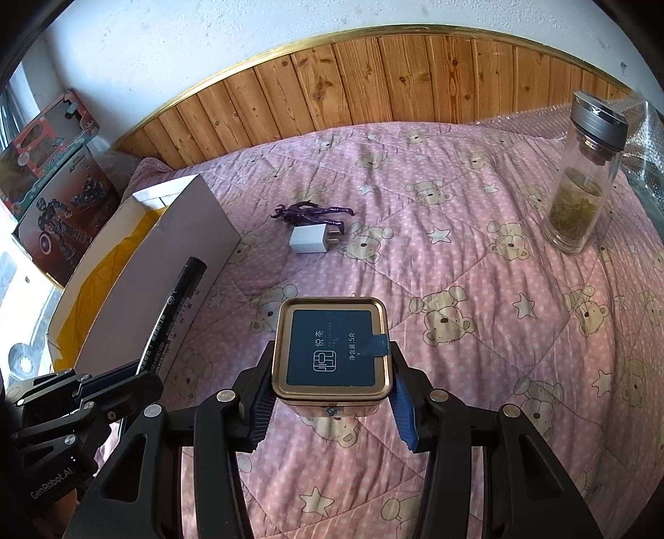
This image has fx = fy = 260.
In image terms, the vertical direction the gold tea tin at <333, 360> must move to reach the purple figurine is up.
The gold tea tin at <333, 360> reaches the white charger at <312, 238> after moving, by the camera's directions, 2.3cm to the left, 8.0cm up and 19.5cm forward.
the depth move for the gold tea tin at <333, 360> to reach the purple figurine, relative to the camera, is farther
